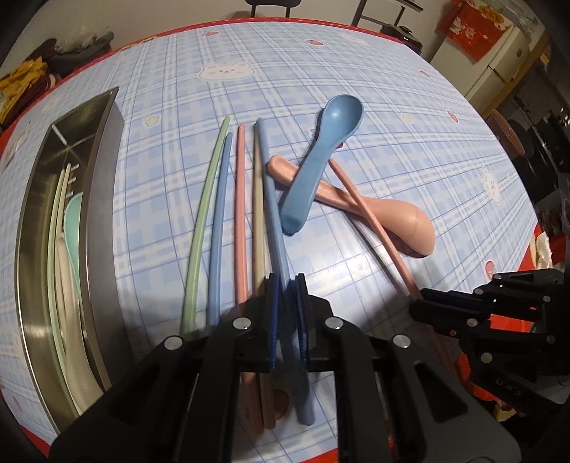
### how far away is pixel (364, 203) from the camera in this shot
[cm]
14.3 cm

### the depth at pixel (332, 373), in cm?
11.3 cm

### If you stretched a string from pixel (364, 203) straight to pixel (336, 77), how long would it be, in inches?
7.6 in

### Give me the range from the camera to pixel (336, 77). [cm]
22.6 cm

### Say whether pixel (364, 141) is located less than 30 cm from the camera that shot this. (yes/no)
yes

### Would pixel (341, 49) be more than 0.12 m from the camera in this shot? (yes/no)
yes

